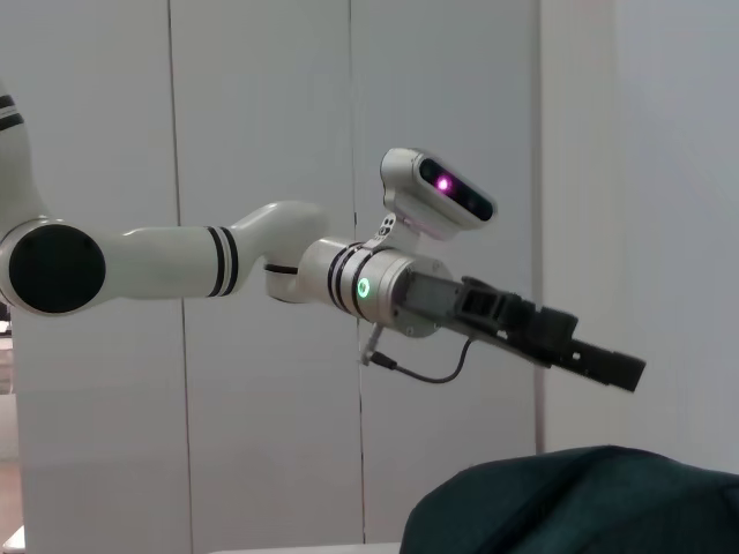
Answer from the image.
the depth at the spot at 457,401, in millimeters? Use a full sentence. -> The camera sees the spot at 457,401 at a depth of 1306 mm.
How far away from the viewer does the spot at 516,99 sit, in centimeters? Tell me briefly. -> The spot at 516,99 sits 121.3 cm from the camera.
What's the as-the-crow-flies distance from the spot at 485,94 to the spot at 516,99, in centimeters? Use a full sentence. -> The actual distance between the spot at 485,94 and the spot at 516,99 is close to 5.5 cm.
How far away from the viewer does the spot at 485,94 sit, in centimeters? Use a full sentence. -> The distance between the lens and the spot at 485,94 is 121.2 cm.
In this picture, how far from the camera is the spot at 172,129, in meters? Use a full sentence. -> Measured from the camera, the spot at 172,129 is 1.212 m away.
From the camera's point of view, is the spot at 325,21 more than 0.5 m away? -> Yes.
